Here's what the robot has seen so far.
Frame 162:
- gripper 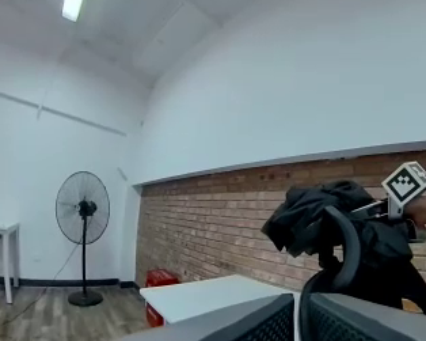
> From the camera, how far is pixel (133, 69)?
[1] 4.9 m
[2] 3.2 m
2
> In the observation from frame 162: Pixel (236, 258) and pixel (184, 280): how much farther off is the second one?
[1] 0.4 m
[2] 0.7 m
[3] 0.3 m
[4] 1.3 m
1
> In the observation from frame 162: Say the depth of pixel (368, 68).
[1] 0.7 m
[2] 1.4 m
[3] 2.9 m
1
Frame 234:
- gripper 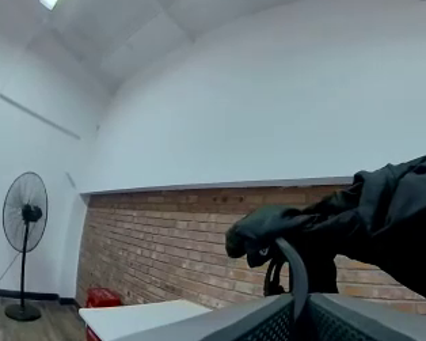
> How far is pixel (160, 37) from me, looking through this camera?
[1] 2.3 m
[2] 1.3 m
1
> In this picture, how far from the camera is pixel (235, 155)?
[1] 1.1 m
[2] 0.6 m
1
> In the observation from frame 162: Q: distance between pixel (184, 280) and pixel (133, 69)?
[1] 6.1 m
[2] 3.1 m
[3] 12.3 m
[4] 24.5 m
2
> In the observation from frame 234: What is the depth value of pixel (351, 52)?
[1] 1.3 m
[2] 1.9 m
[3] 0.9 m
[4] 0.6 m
3
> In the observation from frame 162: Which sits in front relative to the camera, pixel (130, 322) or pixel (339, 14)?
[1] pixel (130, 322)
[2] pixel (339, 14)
2
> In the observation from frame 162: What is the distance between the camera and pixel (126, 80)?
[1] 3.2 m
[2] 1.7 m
1
